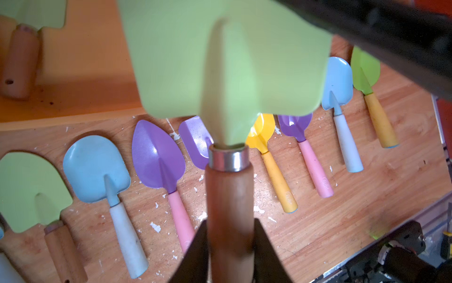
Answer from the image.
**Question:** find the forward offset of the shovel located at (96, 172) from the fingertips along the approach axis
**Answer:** roughly 11.9 centimetres

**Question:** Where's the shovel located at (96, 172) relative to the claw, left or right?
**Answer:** left

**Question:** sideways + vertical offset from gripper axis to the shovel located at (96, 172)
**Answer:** 19.0 centimetres left, then 5.8 centimetres down

